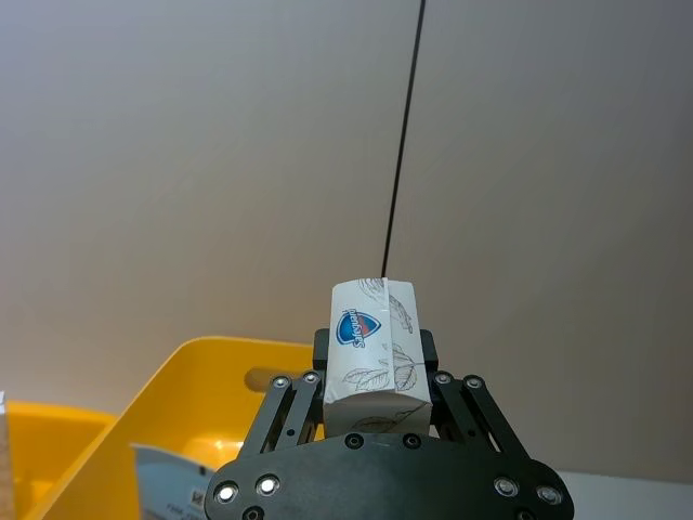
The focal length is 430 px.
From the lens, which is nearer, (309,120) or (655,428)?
(309,120)

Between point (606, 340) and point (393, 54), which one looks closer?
point (393, 54)

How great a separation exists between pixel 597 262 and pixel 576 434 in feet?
0.647

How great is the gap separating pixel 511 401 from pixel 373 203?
10.26 inches

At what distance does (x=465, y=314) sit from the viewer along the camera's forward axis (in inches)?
16.84

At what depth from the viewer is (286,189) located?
0.397 meters

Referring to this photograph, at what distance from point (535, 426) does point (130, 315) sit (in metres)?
0.446

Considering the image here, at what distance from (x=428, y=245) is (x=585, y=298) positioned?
6.59 inches

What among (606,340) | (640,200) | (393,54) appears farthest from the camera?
(606,340)

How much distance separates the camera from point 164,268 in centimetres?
41.8

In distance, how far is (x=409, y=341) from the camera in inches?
5.86

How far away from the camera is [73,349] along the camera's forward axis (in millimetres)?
443

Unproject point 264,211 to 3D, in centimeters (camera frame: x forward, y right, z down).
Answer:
(40.2, -7.9, -4.5)

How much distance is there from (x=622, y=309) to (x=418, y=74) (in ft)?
0.999

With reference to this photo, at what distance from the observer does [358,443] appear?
4.74 inches

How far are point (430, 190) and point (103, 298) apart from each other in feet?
1.120

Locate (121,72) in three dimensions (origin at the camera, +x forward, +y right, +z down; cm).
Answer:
(36.7, -19.7, -16.4)

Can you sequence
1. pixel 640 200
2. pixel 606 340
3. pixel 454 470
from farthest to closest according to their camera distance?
pixel 606 340 > pixel 640 200 > pixel 454 470

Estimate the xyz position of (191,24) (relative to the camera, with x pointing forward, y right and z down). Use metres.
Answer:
(0.357, -0.133, -0.199)

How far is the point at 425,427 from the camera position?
0.459ft

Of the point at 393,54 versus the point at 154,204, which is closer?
the point at 393,54

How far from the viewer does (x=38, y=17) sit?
355mm

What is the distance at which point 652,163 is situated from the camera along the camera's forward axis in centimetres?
38.4
